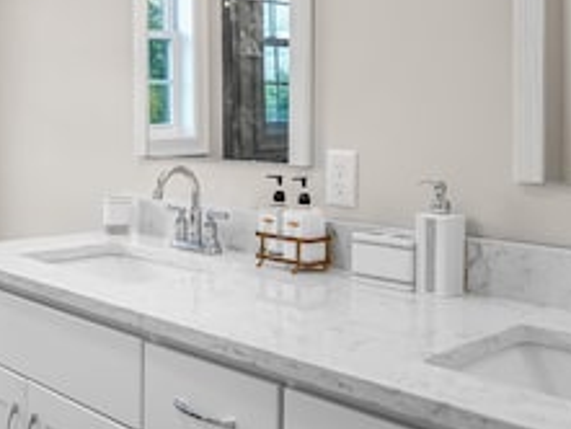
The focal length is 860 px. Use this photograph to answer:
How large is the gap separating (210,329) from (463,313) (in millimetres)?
466

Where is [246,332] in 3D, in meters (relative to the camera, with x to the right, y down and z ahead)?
(-0.07, 0.19, 1.41)

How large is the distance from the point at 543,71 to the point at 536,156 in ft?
0.52

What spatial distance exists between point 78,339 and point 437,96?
889 mm

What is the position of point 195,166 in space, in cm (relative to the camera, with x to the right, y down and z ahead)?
(-25, -13, 236)

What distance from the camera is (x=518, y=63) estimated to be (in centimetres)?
170

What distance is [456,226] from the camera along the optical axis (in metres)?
1.75

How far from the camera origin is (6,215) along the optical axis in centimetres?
306

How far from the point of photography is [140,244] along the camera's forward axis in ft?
7.59

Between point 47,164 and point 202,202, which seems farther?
point 47,164

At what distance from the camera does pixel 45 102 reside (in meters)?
2.86

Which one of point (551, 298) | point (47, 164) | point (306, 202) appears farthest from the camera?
point (47, 164)

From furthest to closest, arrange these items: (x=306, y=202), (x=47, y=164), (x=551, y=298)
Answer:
(x=47, y=164)
(x=306, y=202)
(x=551, y=298)

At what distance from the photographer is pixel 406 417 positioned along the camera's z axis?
1170 mm

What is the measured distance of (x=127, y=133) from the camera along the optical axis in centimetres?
256

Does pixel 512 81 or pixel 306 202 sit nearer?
pixel 512 81

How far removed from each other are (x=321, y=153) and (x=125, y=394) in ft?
2.51

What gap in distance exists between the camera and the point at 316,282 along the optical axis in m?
1.86

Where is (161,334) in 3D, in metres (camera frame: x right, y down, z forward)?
(-0.22, 0.21, 1.50)

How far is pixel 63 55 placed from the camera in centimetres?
276

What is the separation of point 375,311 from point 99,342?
521 mm

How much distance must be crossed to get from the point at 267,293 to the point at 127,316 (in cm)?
31
